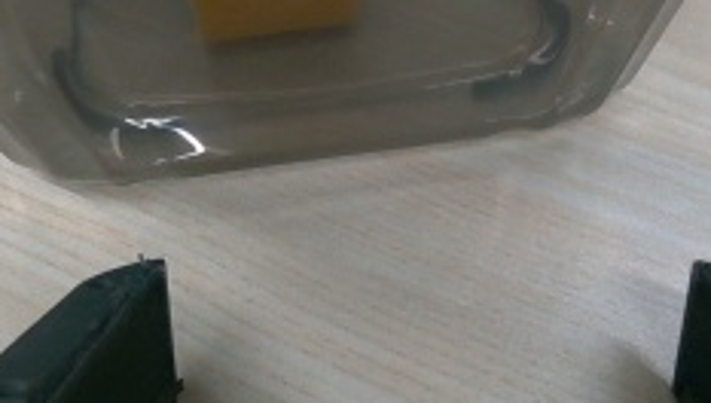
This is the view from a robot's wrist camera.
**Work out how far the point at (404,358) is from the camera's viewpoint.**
Around 10.4 cm

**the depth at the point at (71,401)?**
Around 6.3 cm

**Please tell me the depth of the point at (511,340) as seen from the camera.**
Around 10.5 cm

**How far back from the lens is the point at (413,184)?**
Around 12.2 cm

